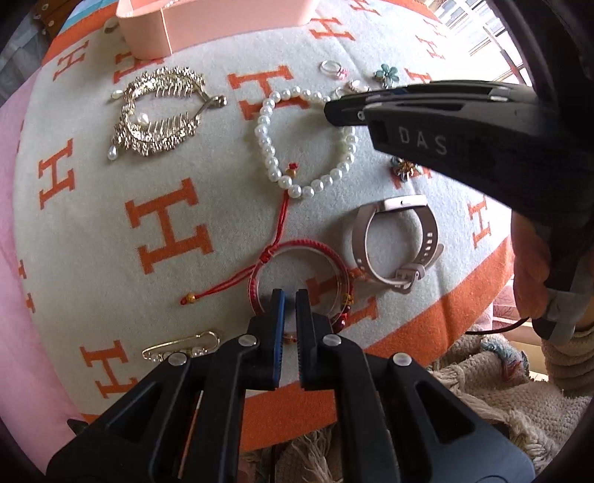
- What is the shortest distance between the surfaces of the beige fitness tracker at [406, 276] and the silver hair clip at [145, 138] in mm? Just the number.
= 106
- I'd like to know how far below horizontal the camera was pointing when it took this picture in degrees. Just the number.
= 76
